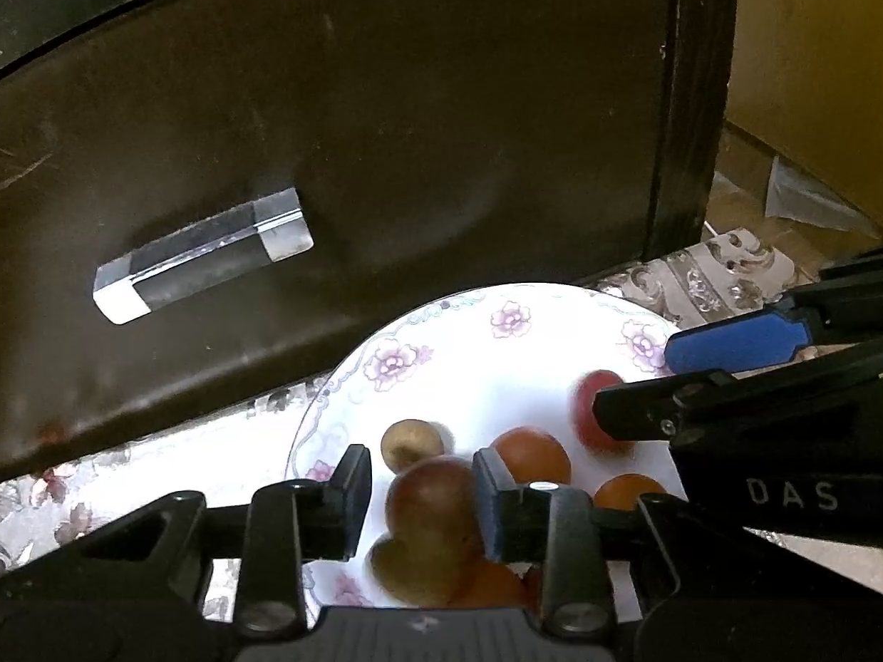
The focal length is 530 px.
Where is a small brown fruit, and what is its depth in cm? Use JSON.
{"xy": [410, 444], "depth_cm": 19.8}
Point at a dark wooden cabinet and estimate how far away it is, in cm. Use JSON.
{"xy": [346, 90], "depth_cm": 17.5}
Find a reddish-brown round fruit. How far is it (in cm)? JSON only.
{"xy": [430, 504], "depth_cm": 16.6}
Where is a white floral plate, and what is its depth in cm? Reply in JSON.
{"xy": [476, 340], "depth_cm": 23.9}
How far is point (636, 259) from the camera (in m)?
0.293
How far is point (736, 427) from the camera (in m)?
0.100
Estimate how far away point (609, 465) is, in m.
0.196
